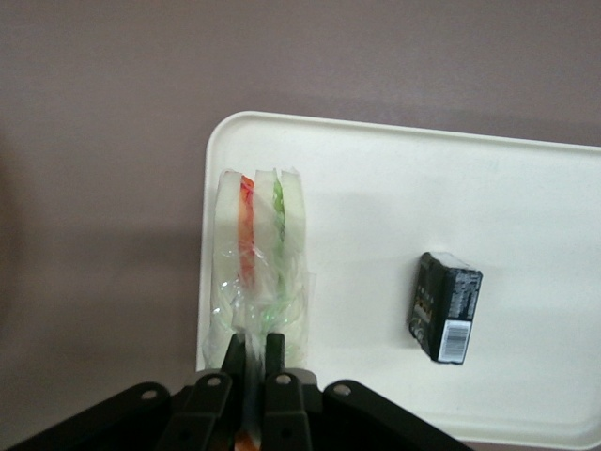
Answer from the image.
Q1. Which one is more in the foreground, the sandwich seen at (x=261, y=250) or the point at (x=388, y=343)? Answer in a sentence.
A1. For the sandwich seen at (x=261, y=250) versus the point at (x=388, y=343), closer to the camera is the sandwich seen at (x=261, y=250).

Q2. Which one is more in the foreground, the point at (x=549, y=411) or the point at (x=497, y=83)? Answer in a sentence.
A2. For the point at (x=549, y=411) versus the point at (x=497, y=83), closer to the camera is the point at (x=497, y=83).

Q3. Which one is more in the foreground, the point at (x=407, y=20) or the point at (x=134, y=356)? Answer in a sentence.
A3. For the point at (x=407, y=20) versus the point at (x=134, y=356), closer to the camera is the point at (x=407, y=20).

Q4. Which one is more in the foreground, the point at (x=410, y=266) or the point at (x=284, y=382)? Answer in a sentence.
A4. For the point at (x=410, y=266) versus the point at (x=284, y=382), closer to the camera is the point at (x=284, y=382).

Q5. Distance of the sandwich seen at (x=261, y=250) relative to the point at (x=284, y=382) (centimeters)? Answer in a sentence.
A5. From the point at (x=284, y=382) to the sandwich seen at (x=261, y=250) it is 6.4 centimetres.

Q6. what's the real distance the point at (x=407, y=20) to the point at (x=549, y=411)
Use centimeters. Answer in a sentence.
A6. A straight line from the point at (x=407, y=20) to the point at (x=549, y=411) would be 36.7 centimetres long.

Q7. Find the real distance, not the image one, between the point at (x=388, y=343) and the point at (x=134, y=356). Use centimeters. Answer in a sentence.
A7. The direct distance between the point at (x=388, y=343) and the point at (x=134, y=356) works out to 23.0 centimetres.

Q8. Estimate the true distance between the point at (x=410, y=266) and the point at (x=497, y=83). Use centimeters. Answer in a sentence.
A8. The real-world distance between the point at (x=410, y=266) and the point at (x=497, y=83) is approximately 16.2 centimetres.

